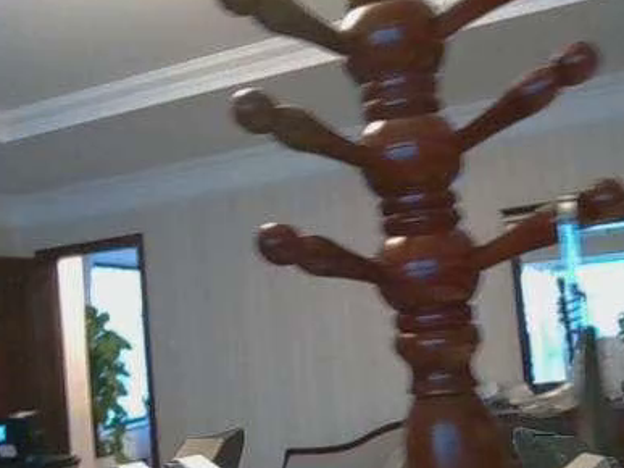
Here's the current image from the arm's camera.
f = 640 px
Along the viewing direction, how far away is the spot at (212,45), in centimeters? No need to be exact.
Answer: 291 cm
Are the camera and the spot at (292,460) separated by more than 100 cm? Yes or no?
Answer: yes
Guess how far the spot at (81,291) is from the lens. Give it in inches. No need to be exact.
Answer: 193 in
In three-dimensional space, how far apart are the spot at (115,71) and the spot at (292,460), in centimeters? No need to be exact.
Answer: 231 cm
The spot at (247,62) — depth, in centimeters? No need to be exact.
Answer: 295 cm
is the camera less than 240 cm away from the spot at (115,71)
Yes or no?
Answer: no
